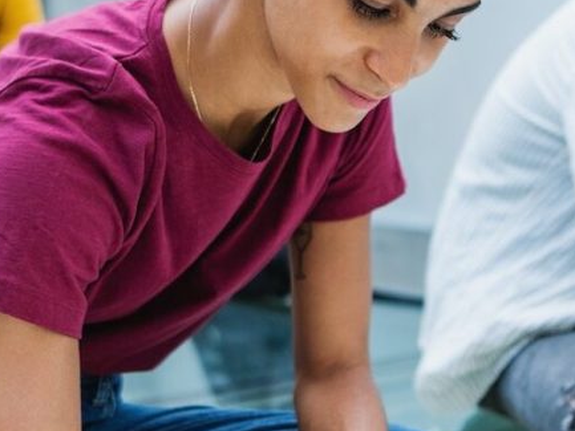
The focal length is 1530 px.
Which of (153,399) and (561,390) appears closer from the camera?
(561,390)

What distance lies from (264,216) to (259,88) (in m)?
0.15

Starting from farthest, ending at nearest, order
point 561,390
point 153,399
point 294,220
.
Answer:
1. point 153,399
2. point 561,390
3. point 294,220

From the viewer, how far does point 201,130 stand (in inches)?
44.5

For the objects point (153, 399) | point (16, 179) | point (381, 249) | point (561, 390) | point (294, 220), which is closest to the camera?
point (16, 179)

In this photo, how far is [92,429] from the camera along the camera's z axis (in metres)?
1.34

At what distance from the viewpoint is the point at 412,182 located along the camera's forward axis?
3.03 m

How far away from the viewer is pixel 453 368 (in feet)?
5.80

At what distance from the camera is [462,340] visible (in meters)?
1.76

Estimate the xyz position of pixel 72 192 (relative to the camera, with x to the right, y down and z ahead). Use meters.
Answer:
(-0.14, -0.01, 1.03)

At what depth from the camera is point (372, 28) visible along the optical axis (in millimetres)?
1032

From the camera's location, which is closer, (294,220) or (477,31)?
(294,220)

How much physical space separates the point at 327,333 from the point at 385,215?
1763 millimetres

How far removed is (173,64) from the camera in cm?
113

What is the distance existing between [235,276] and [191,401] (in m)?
1.15

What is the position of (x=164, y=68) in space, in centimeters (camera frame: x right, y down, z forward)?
(-9, -11, 112)

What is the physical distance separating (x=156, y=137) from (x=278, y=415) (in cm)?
39

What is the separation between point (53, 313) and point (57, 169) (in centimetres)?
10

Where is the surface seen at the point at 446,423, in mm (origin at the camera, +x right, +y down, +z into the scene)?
(221, 291, 2116)

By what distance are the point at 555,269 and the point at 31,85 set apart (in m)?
0.81

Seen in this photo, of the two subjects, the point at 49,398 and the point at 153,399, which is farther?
the point at 153,399

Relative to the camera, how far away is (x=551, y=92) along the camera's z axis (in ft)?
5.60

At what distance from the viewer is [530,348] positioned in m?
1.71
